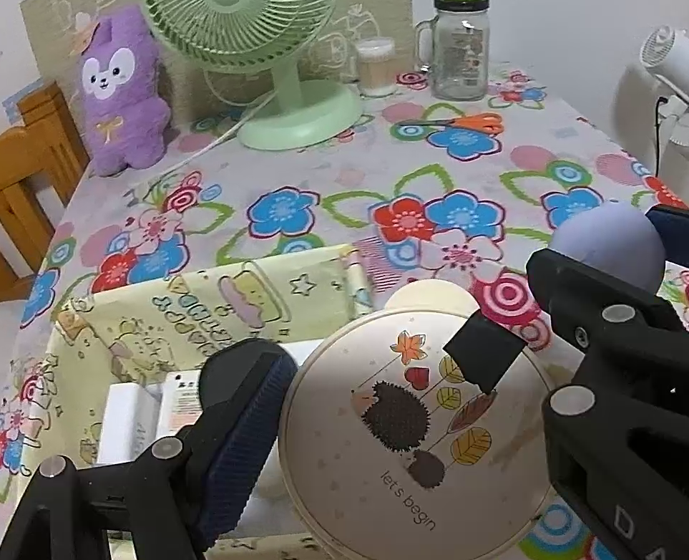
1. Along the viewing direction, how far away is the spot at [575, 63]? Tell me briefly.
The camera is separated from the spot at [575, 63] by 66.1 cm.
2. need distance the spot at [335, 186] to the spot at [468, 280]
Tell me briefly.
The spot at [335, 186] and the spot at [468, 280] are 18.3 cm apart.
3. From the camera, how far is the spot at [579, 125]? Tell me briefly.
From the viewpoint of this photo, the spot at [579, 125] is 46.8 cm away.
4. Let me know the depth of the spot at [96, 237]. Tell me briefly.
The distance between the lens and the spot at [96, 237] is 46.2 cm.
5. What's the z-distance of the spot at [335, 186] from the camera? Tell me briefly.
The spot at [335, 186] has a depth from the camera of 44.6 cm.
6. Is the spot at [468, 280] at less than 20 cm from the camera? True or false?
False.
